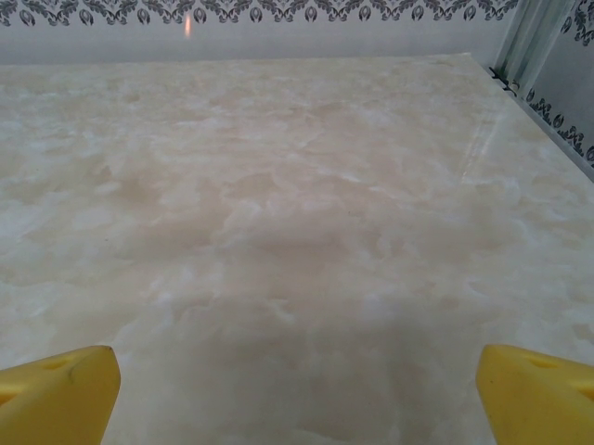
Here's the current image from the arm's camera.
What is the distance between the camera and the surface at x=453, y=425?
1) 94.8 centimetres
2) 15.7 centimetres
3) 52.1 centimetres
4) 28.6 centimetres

2

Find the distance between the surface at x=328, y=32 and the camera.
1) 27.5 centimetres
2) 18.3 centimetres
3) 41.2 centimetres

3

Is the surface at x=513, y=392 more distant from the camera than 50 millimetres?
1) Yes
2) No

1

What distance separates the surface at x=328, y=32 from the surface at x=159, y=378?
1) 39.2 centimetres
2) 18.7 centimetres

1

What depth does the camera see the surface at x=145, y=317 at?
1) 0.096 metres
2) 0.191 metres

2

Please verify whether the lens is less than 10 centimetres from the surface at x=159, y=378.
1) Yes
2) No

2

